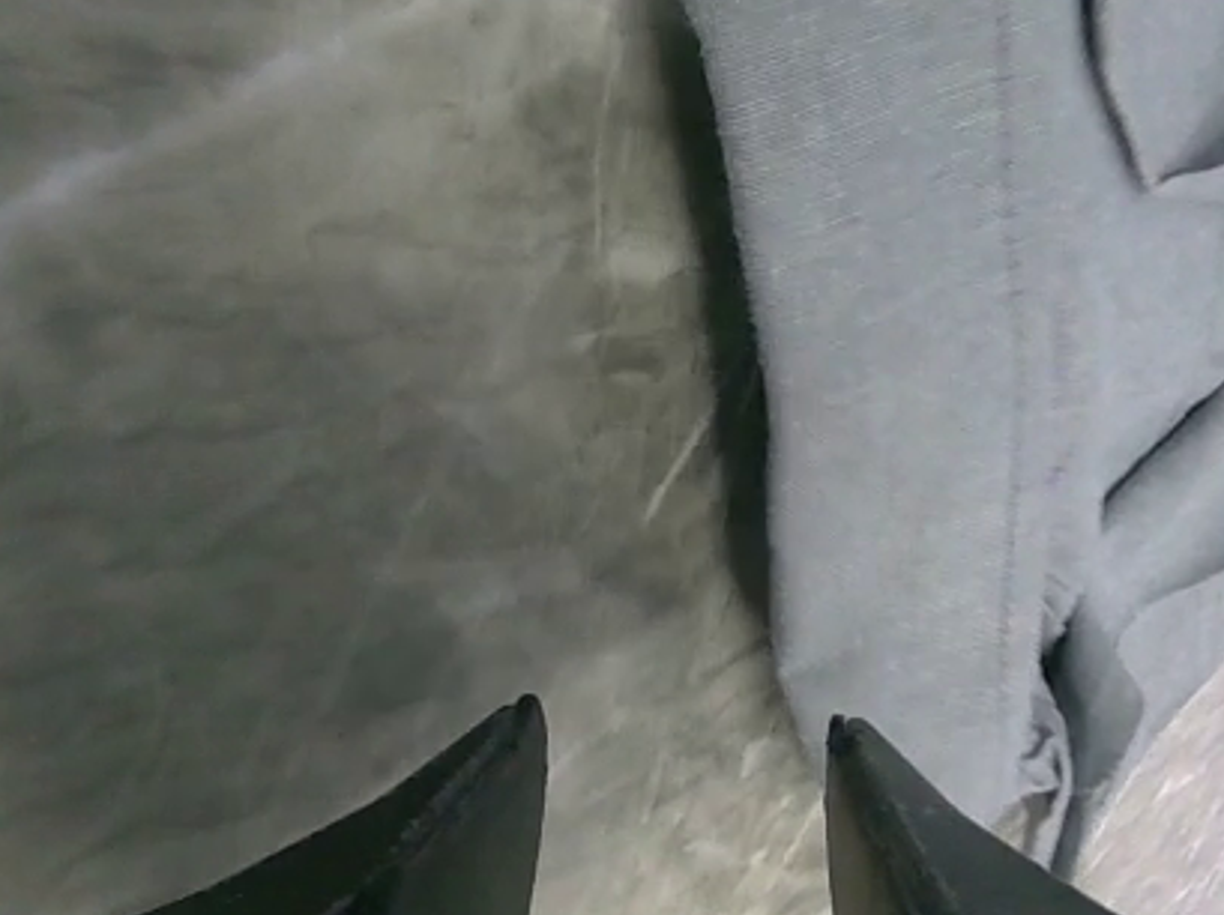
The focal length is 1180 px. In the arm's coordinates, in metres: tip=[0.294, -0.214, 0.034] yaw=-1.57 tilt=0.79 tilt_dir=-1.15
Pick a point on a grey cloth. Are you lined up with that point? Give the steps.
Grey cloth: at (1216, 228)
Where the gripper would land if lowered vertically: (577, 656)
Offset right in the picture ≈ 0.133 m
Offset up in the picture ≈ 0.038 m
Picture right, in the arm's axes = (cos(yaw), sin(yaw)) = (cos(-1.57), sin(-1.57)) = (0.001, -1.000)
Picture up, in the arm's axes = (-sin(yaw), cos(yaw)) = (1.000, 0.001)
Move = offset right × picture right + offset up × picture up = 0.133 × (0.001, -1.000) + 0.038 × (1.000, 0.001) = (0.038, -0.133) m
New position = tip + move = (0.294, -0.214) + (0.038, -0.133) = (0.332, -0.347) m
Distance to move = √(0.038² + (-0.133)²) = 0.138 m
Lined up (within 0.02 m)? 0.138 ≥ 0.02, so no
